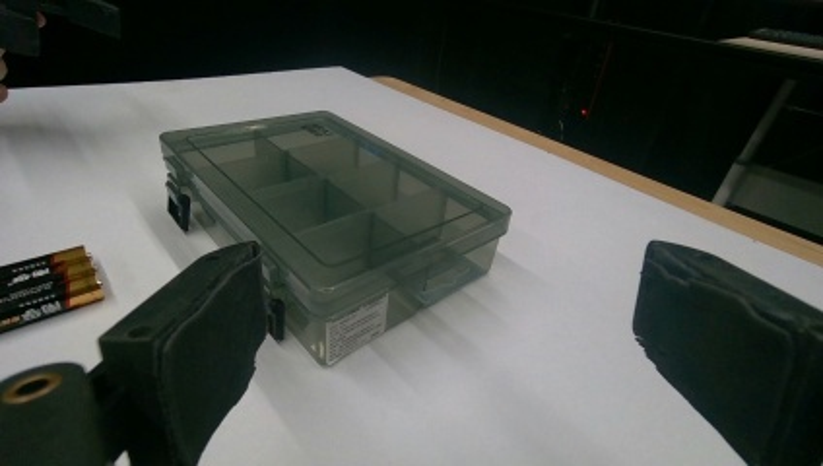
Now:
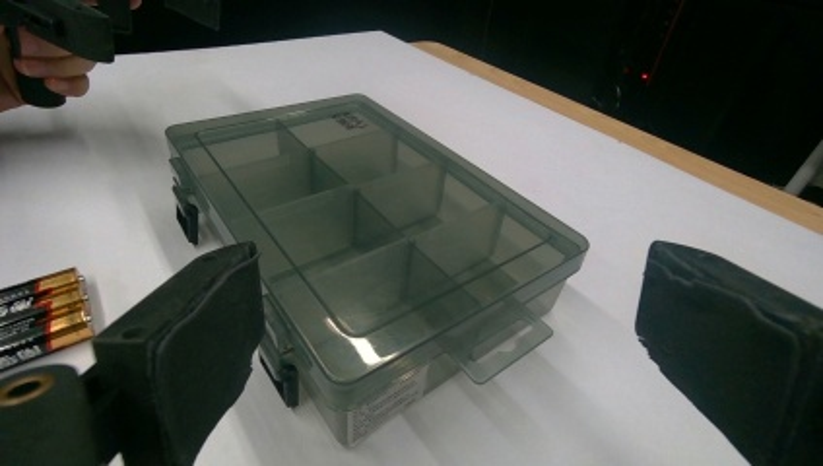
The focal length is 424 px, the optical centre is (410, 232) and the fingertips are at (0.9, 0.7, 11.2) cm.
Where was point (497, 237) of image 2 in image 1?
[440, 211]
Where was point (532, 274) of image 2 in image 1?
[466, 232]
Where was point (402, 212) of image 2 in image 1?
[364, 193]
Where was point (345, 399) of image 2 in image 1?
[323, 309]
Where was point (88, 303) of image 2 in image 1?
[98, 273]
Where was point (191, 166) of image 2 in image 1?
[186, 161]
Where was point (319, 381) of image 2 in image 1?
[302, 296]
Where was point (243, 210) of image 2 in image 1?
[236, 192]
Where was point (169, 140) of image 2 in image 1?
[164, 143]
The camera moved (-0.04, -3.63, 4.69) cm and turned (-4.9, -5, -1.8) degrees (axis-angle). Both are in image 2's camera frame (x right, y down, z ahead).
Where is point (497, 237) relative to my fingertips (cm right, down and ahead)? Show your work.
Match in image 1: (440, 211)
Lens distortion: small
Without the rotation = (440, 211) rotated by (4.9, 5, 1.8) degrees = (479, 176)
Disparity in y = 176 - 237 = -61 px
Pixels from centre = 176 - 232 = -56 px
Depth = (focal length * move down - pixels from centre * move ahead) / disparity = (424 * (-3.63) - (-56) * 4.69) / (-61) = (-1539.12 - (-262.64)) / (-61) = -1276.48 / (-61) = 20.9 cm
Right of the camera = (x - centre x) * depth / focal length = (497 - 410) * 20.9 / 424 = 4.3 cm
Down from the camera = (y - centre y) * depth / focal length = (237 - 232) * 20.9 / 424 = 0.2 cm
From the fingertips = (right, down, depth) - fingertips = (4.3, 0.2, 20.9) - (0.9, 0.7, 11.2) = (3.4, -0.5, 9.7) cm
Between the fingers? no
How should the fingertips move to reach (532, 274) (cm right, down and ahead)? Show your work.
Match in image 1: (466, 232)
Lens distortion: small
Without the rotation = (466, 232) rotated by (4.9, 5, 1.8) degrees = (505, 198)
Disparity in y = 198 - 274 = -76 px
Pixels from centre = 198 - 232 = -34 px
Depth = (focal length * move down - pixels from centre * move ahead) / disparity = (424 * (-3.63) - (-34) * 4.69) / (-76) = (-1539.12 - (-159.46)) / (-76) = -1379.66 / (-76) = 18.2 cm
Right of the camera = (x - centre x) * depth / focal length = (532 - 410) * 18.2 / 424 = 5.2 cm
Down from the camera = (y - centre y) * depth / focal length = (274 - 232) * 18.2 / 424 = 1.8 cm
From the fingertips = (right, down, depth) - fingertips = (5.2, 1.8, 18.2) - (0.9, 0.7, 11.2) = (4.3, 1.1, 7.0) cm
Between the fingers? no
